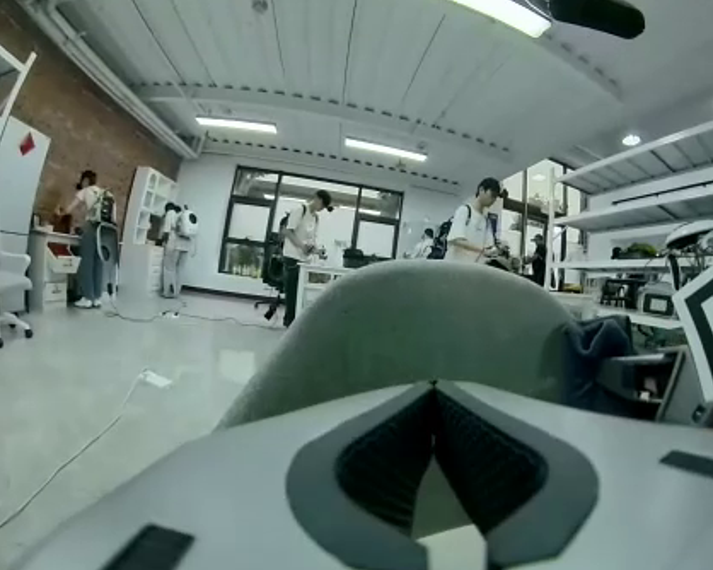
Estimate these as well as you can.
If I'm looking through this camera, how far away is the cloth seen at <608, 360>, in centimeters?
14.7 cm

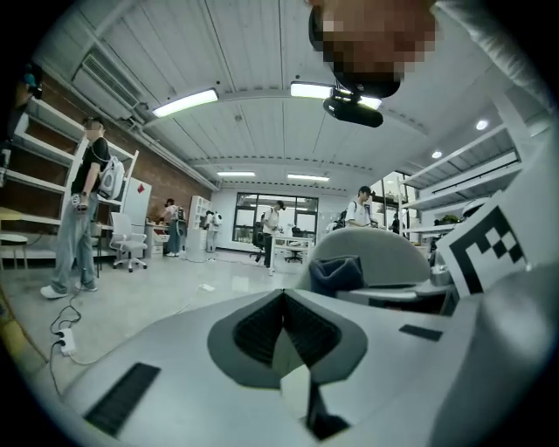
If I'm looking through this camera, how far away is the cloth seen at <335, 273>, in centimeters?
14.5 cm

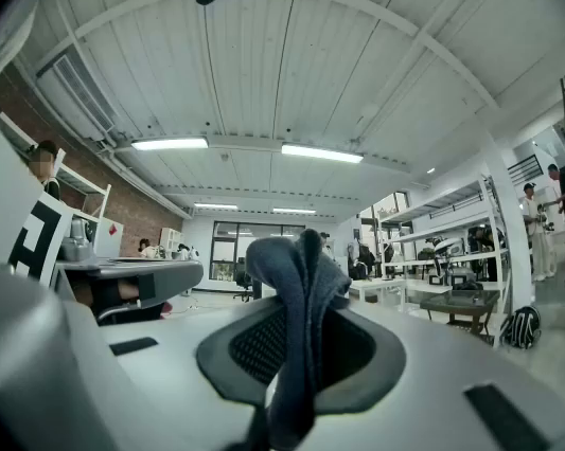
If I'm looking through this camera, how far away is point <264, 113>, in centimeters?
184.8 cm

